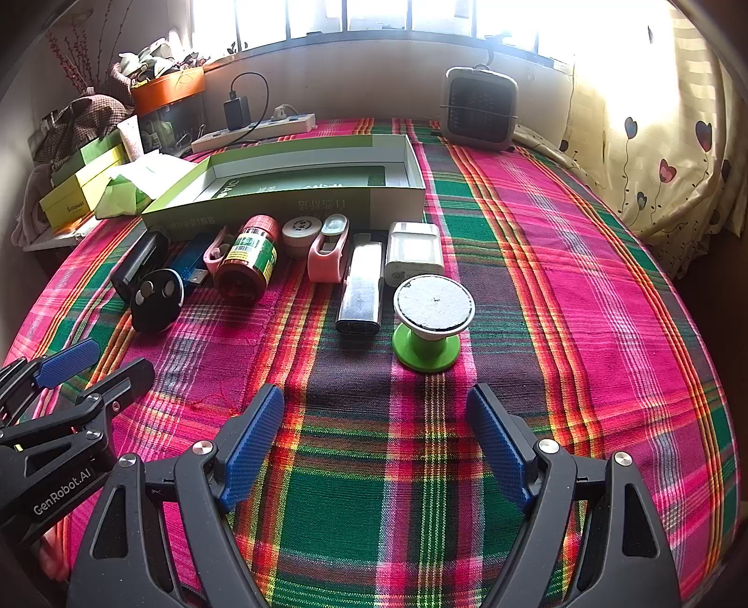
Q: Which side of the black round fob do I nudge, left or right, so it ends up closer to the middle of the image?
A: left
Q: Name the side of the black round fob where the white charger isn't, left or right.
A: left
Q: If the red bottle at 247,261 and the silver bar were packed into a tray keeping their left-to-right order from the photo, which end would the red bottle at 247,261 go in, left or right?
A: left
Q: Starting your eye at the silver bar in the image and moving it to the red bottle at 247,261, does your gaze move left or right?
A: left
